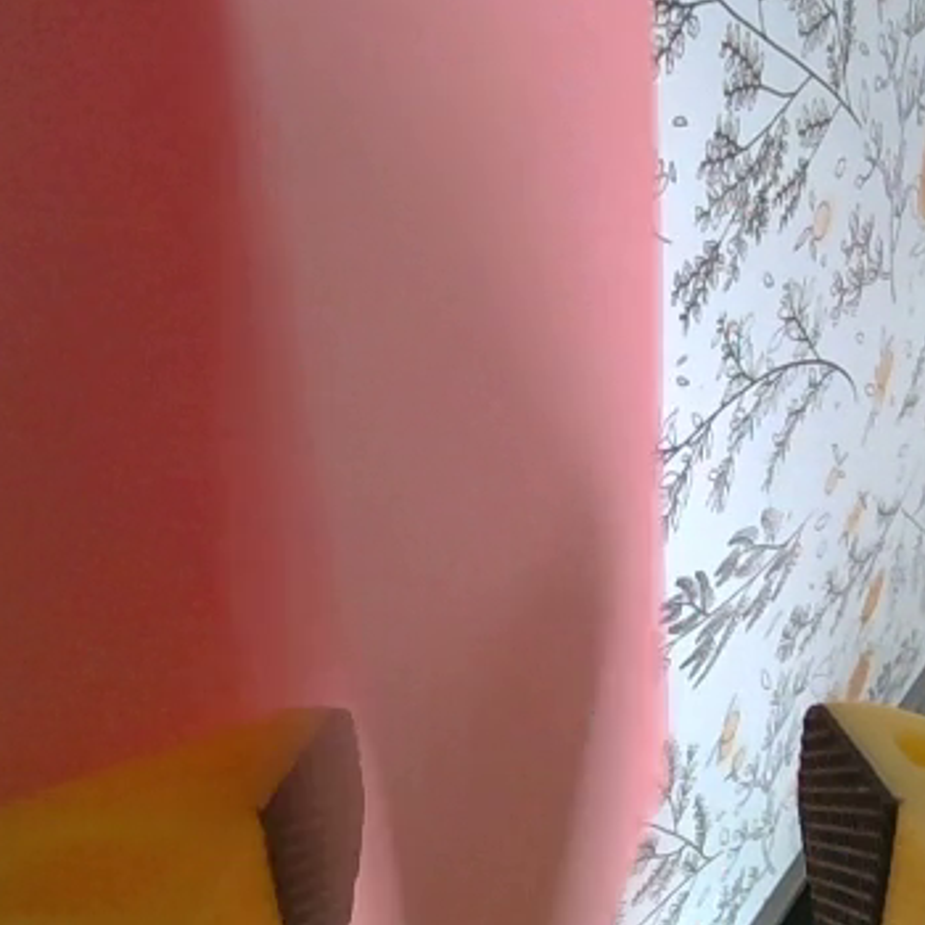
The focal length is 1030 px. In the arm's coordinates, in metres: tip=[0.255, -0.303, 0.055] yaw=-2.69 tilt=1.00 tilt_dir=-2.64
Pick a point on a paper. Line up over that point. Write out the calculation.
Paper: at (183, 265)
Going straight down, the gripper lands at: (271, 607)
Error right in the picture ≈ -0.005 m
Error up in the picture ≈ 0.040 m
Picture right, in the arm's axes = (cos(yaw), sin(yaw)) = (cos(-2.69), sin(-2.69)) = (-0.900, -0.436)
Picture up, in the arm's axes = (-sin(yaw), cos(yaw)) = (0.436, -0.900)
Move = error right × picture right + error up × picture up = -0.005 × (-0.900, -0.436) + 0.040 × (0.436, -0.900) = (0.022, -0.034) m
Target = tip + move = (0.255, -0.303) + (0.022, -0.034) = (0.277, -0.337) m
Distance to move = √(0.022² + (-0.034)²) = 0.040 m
Lined up before moving (within 0.02 m)? 0.040 ≥ 0.02, so no
